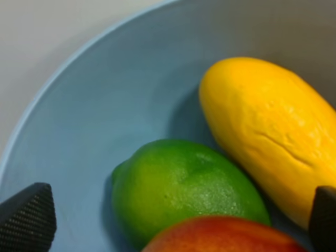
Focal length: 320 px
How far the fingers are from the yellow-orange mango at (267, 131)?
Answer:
2.4 inches
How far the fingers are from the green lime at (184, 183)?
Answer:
1.0 inches
